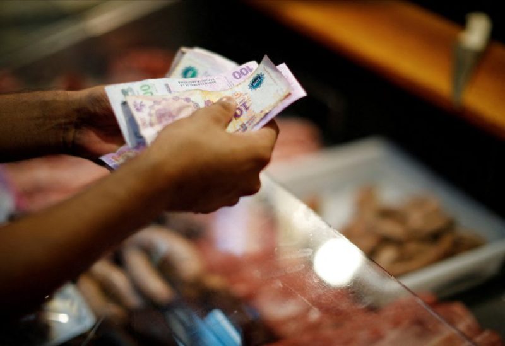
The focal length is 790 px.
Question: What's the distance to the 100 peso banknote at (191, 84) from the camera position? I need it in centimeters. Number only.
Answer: 68.9

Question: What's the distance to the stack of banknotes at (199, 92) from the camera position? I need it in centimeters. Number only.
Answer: 68.3

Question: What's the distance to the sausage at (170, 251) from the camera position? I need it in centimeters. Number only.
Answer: 84.1

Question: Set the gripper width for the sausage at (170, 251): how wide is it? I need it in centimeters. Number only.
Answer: 3.5

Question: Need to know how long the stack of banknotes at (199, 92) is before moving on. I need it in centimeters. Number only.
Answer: 15.6

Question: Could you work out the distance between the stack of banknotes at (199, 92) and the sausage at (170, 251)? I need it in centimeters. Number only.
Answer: 22.3

